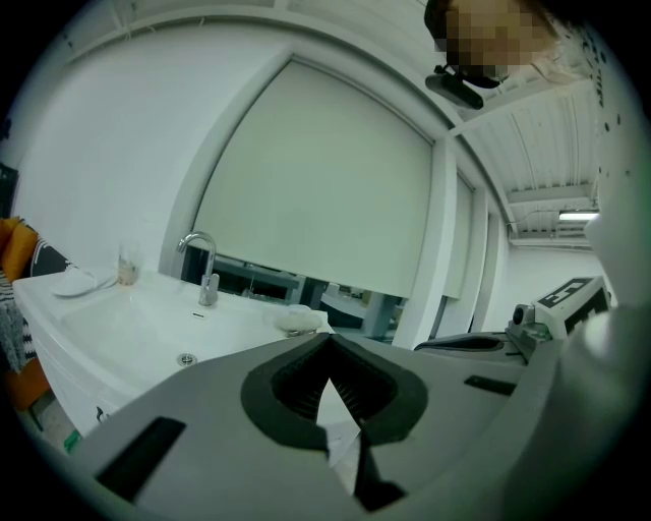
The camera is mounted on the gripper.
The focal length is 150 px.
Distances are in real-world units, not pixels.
Q: dist the spot at (417, 169) to the spot at (341, 245)? Round it.
A: 101 centimetres
Q: Which is nearer to the camera, would you say: the spot at (417, 169) or the spot at (444, 327)?
A: The spot at (417, 169)
Q: Work out which of the spot at (251, 153) and the spot at (437, 169) is closer to the camera.
A: The spot at (251, 153)
Q: Depth comparison between the spot at (341, 245) and the spot at (451, 199): which is farther?
A: The spot at (451, 199)
Q: Please report the distance between the lens and the spot at (389, 161). Round it.
A: 99 centimetres
